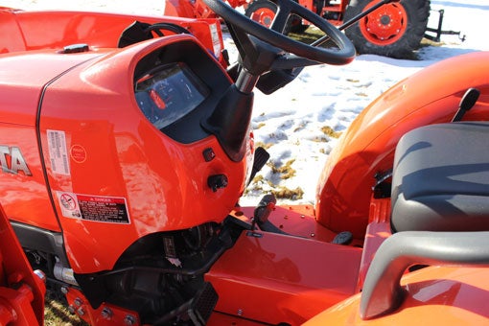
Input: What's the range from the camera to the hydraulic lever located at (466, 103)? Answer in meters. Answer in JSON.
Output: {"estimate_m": 1.73}
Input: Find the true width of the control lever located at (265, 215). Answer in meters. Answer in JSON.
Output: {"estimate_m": 0.04}
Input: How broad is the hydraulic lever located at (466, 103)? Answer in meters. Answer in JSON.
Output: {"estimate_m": 0.03}
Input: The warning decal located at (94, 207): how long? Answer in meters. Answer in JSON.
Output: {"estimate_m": 0.15}
